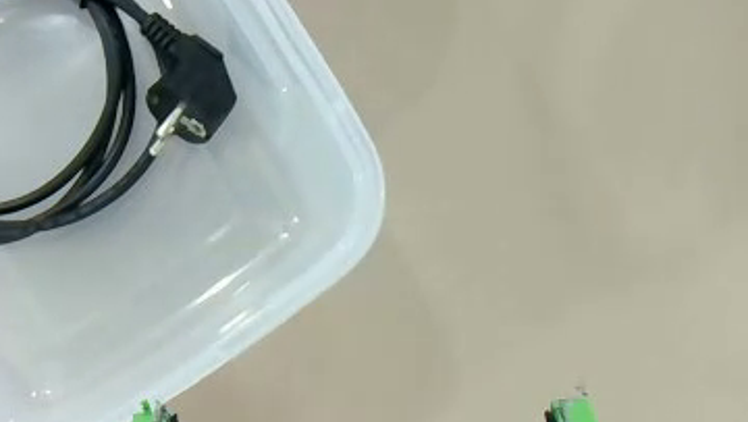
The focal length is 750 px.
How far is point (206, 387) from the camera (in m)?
0.365
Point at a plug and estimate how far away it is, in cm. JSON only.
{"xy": [192, 98], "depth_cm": 32.8}
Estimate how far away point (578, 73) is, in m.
0.411
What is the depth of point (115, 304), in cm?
35.7
